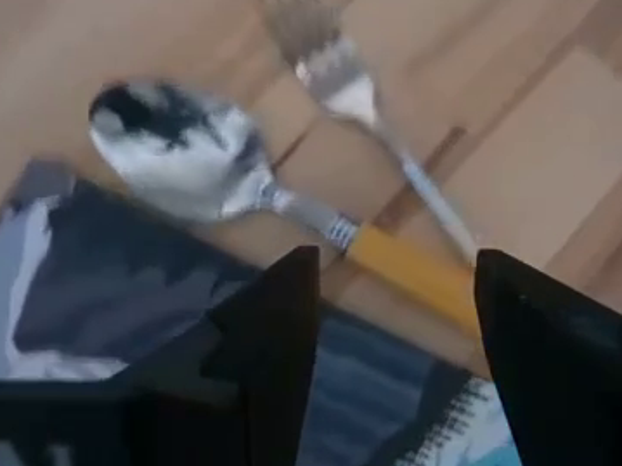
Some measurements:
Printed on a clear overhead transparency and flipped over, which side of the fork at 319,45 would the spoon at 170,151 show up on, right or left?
Right.
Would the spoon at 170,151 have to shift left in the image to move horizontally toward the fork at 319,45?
No.
